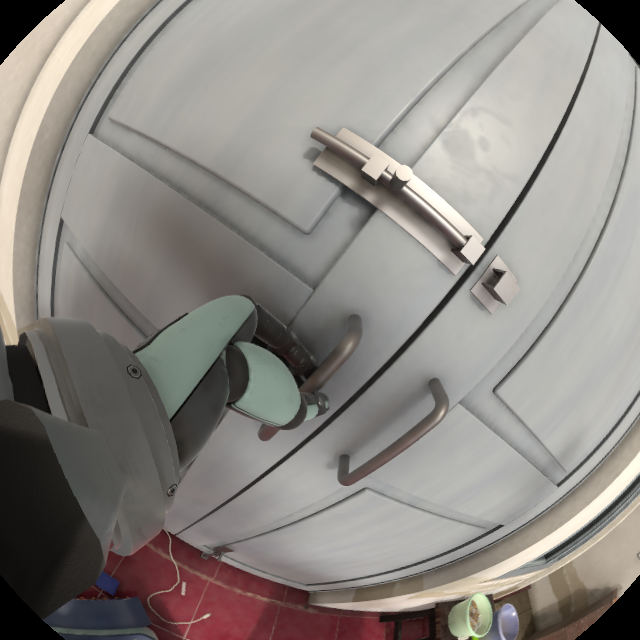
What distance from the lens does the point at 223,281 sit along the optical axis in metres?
0.202

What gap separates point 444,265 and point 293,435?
221 millimetres

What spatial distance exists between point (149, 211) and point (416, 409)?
330 mm

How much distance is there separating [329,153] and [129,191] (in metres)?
0.217

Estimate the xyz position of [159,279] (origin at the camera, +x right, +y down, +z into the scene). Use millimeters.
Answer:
(-163, -41, 211)

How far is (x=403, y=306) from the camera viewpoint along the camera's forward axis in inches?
7.33

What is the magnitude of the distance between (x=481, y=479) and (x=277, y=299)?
35.3 cm

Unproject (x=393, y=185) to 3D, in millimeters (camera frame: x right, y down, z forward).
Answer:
(47, -86, 137)

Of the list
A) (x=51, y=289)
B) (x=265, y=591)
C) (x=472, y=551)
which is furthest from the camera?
(x=265, y=591)

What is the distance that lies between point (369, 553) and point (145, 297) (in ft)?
2.020

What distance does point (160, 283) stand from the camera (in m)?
0.212

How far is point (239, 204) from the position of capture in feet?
0.618

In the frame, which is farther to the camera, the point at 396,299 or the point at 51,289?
the point at 51,289

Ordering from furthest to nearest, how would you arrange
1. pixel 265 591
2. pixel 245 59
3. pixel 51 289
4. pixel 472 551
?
pixel 265 591 → pixel 472 551 → pixel 51 289 → pixel 245 59

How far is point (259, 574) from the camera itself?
544mm

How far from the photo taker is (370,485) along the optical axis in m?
0.272

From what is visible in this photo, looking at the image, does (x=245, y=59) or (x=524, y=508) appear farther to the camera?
(x=524, y=508)

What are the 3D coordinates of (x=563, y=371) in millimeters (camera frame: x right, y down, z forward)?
(281, 60, 181)

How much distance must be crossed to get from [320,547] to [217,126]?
26.96 inches

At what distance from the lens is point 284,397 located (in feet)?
0.326

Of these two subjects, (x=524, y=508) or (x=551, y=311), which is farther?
(x=524, y=508)

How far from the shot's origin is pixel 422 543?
320 mm

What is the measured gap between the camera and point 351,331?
0.532 ft
